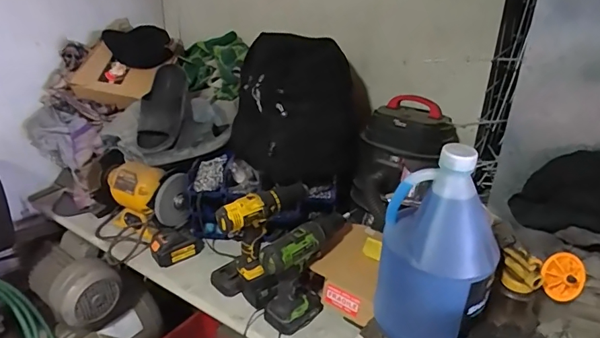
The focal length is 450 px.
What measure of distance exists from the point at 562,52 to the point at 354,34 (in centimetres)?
81.0

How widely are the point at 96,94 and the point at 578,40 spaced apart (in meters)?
1.322

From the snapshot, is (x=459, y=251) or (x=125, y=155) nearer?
(x=459, y=251)

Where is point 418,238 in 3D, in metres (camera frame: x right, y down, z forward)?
(0.144, 0.084, 0.541)

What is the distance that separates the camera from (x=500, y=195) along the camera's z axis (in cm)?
76.7

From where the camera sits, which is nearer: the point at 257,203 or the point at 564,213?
the point at 564,213

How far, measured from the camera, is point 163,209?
48.76 inches

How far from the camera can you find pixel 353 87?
1177 mm

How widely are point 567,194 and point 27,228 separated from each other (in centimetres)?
157.0

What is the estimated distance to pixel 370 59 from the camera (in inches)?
55.95

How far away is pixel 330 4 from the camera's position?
4.486ft

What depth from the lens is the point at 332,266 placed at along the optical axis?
3.263 feet

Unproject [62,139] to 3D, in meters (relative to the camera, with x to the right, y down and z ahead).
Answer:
(-0.738, -0.093, 1.386)

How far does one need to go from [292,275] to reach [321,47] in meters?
0.622

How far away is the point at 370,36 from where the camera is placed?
140.2cm

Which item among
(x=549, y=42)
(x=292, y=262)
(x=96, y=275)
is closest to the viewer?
(x=549, y=42)

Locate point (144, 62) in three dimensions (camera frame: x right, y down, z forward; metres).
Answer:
(-0.541, -0.368, 1.551)

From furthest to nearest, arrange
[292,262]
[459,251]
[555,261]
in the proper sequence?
[292,262] → [555,261] → [459,251]

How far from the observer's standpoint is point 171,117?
1.298m

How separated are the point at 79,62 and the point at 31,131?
279 millimetres

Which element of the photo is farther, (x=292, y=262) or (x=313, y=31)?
(x=313, y=31)

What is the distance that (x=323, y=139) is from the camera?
3.791ft

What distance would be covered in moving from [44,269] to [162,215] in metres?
0.459
